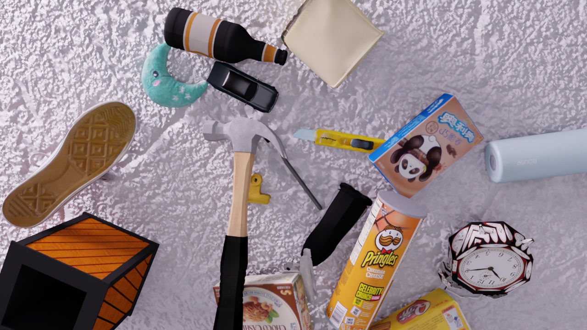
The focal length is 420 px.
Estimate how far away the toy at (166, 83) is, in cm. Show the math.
Edges: (147, 55), (195, 100)
Actual size parallel to the image plane ≈ 10.3 cm
Apparent size = √((195 - 147)² + (100 - 55)²) = 66 px
Distance = focal length × actual size / apparent size = 420 × 10.3 / 66 = 65.5 cm
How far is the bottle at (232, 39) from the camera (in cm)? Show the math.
Edges: (164, 25), (286, 59)
Actual size parallel to the image plane ≈ 19.1 cm
Apparent size = √((286 - 164)² + (59 - 25)²) = 127 px
Distance = focal length × actual size / apparent size = 420 × 19.1 / 127 = 63.2 cm
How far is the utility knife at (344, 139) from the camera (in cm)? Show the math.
Edges: (294, 132), (378, 146)
Actual size parallel to the image plane ≈ 13.4 cm
Apparent size = √((378 - 294)² + (146 - 132)²) = 85 px
Distance = focal length × actual size / apparent size = 420 × 13.4 / 85 = 66.2 cm
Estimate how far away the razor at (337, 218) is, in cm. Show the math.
Edges: (368, 197), (312, 265)
Actual size parallel to the image plane ≈ 13.8 cm
Apparent size = √((368 - 312)² + (265 - 197)²) = 88 px
Distance = focal length × actual size / apparent size = 420 × 13.8 / 88 = 65.9 cm
